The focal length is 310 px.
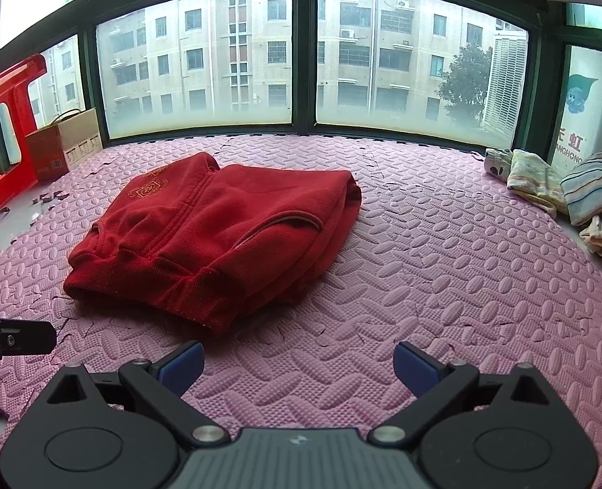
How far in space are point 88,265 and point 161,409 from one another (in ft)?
0.730

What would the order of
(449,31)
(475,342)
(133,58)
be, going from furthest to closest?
(133,58), (449,31), (475,342)

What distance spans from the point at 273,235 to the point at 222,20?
2.233 feet

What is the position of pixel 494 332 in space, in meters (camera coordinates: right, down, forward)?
(0.157, 0.067, 0.205)

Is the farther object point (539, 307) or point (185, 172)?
point (185, 172)

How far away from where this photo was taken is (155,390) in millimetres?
66

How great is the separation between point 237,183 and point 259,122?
476 mm

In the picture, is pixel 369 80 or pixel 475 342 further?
pixel 369 80

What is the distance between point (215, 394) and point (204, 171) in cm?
25.1

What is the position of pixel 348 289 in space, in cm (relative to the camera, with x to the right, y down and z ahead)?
(4.0, 3.7, 25.2)

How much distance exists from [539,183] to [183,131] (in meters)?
0.829

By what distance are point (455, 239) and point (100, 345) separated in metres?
0.364

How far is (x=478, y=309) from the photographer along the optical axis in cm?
22.7

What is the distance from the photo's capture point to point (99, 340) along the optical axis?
19.5cm

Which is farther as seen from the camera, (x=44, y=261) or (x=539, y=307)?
(x=44, y=261)

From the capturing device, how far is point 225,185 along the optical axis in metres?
0.319

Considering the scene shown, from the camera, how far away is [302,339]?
0.206 metres

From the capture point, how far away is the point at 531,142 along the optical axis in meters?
0.625

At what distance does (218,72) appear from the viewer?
671mm

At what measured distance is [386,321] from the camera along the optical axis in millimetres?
220

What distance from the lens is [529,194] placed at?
43.8cm

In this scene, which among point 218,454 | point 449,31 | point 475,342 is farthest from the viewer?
point 449,31

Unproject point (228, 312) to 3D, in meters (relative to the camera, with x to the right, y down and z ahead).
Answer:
(-0.049, 0.045, 0.198)
